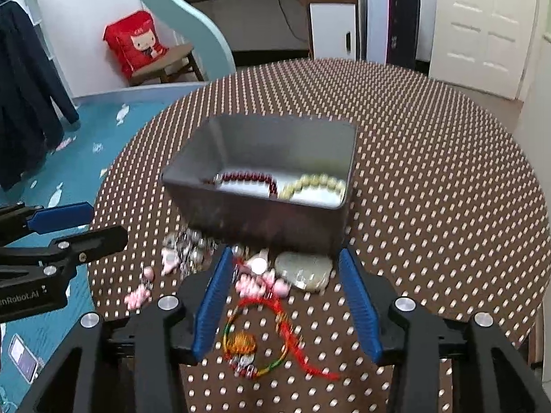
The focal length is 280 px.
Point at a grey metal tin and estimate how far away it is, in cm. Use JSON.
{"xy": [259, 218], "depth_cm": 19.4}
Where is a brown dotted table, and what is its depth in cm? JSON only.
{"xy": [442, 182], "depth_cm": 25.1}
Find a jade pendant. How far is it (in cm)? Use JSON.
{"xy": [304, 269], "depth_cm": 19.9}
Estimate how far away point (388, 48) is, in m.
1.51
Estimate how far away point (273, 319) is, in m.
0.18
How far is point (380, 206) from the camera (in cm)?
24.3
